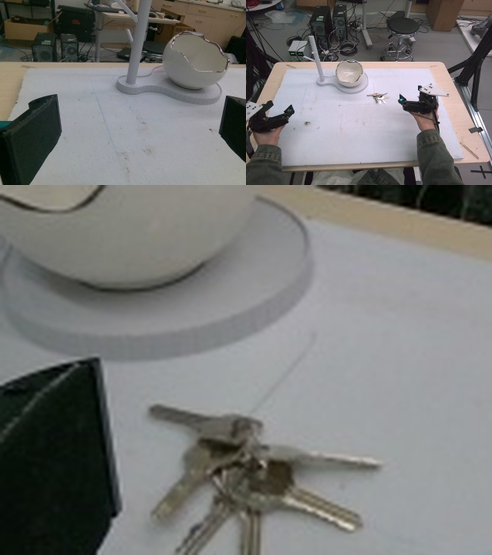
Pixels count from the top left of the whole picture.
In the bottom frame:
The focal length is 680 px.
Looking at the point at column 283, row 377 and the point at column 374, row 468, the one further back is the point at column 283, row 377.
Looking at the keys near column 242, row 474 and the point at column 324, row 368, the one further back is the point at column 324, row 368.
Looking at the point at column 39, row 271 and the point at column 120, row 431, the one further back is the point at column 39, row 271.
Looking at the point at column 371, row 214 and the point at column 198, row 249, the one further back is the point at column 371, row 214.
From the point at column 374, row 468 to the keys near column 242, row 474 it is 5.1 cm.
